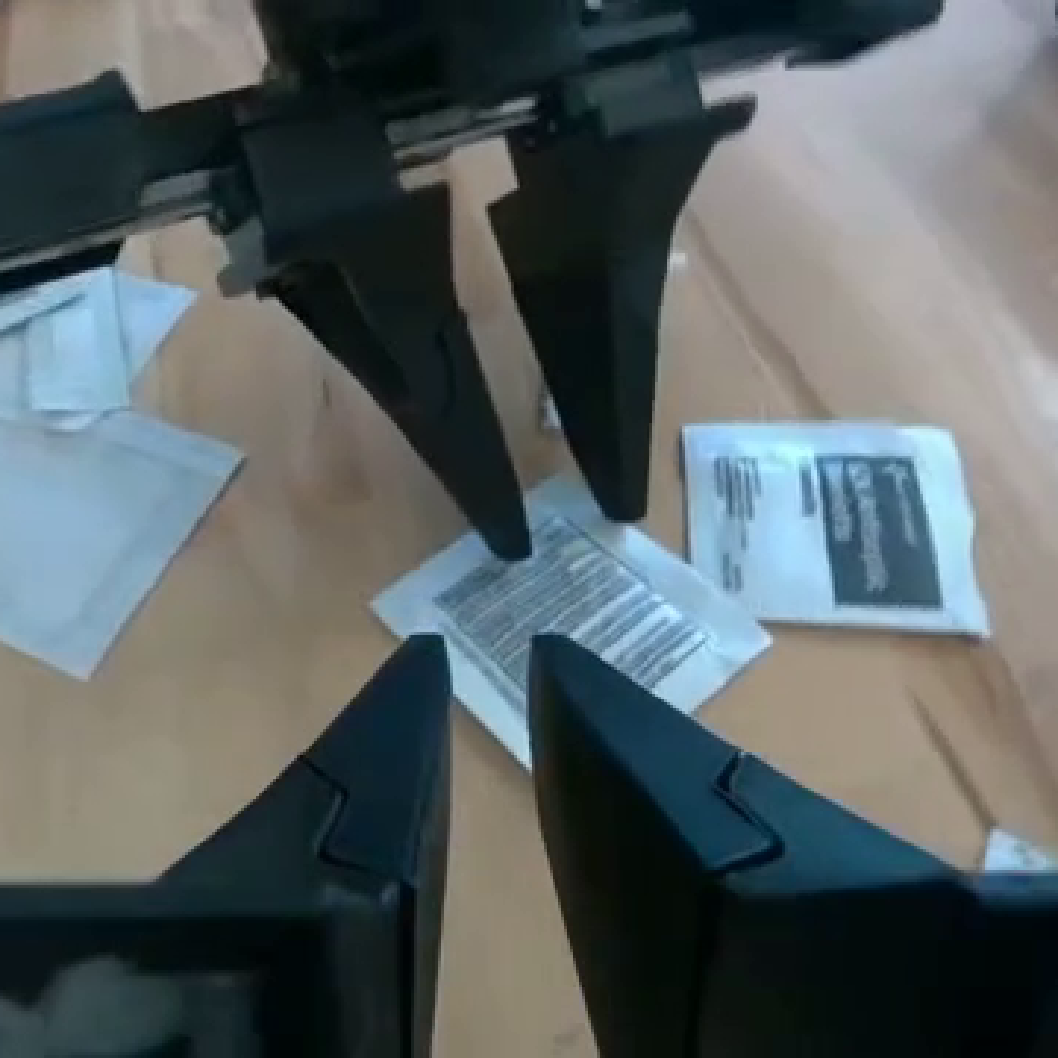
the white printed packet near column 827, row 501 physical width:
0.056 m.
